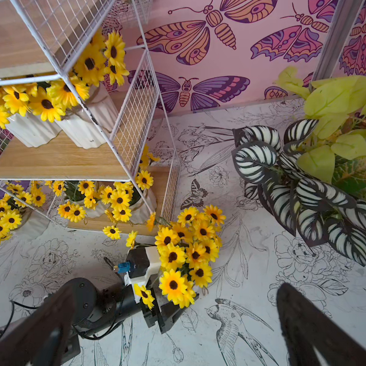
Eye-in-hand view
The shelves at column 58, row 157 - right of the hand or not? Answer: Nope.
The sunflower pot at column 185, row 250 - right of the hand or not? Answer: Yep.
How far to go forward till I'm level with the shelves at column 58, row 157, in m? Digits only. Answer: 0.265
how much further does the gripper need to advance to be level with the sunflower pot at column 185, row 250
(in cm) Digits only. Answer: 17.9
